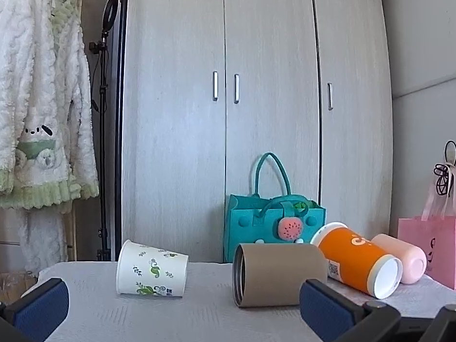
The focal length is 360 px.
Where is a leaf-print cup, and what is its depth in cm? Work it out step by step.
Location: (152, 275)
Edges: (116, 266), (186, 273)
Size in pixels = sqrt((186 - 116)^2 + (273 - 266)^2) = 70 px
Actual size ≈ 8.3 cm
Depth = focal length * actual size / size in pixels = 360 * 8.3 / 70 = 42.7 cm
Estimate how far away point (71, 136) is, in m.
1.06
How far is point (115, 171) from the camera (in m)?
1.11
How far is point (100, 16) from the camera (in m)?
1.36
